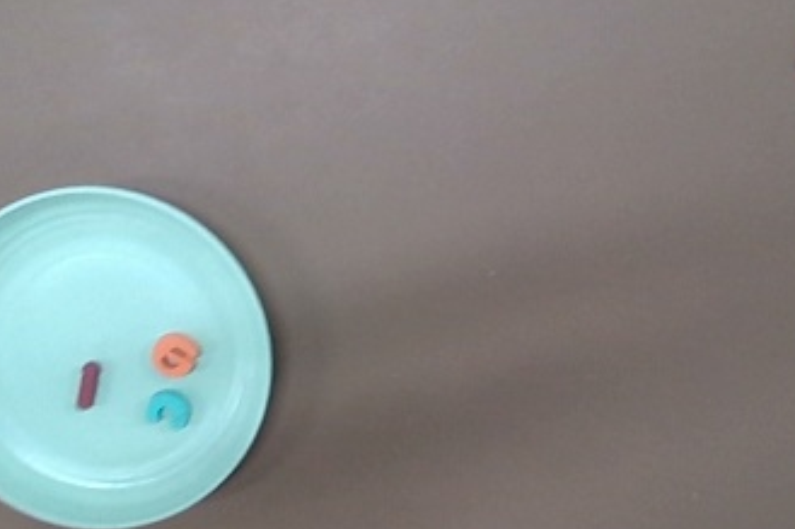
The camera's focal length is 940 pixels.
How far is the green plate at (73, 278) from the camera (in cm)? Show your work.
Physical size ~ 19.7 cm
Edges: (95, 187), (95, 527)
Size in the image = 527 - 187 = 340 px
Distance from the camera = focal length * physical size / size in the image = 940 * 19.7 / 340 = 54.5 cm
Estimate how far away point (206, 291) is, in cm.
53.4
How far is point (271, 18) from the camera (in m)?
0.518
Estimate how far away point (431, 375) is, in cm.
55.1
